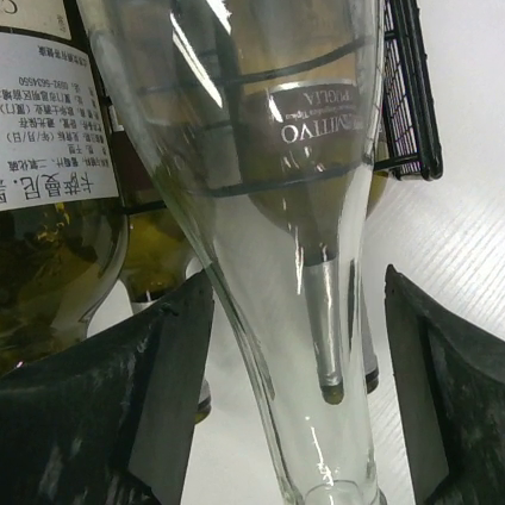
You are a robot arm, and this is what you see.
> How far is the bottle located at (x=30, y=222) from my fingertips (centimeters)?
7.7 cm
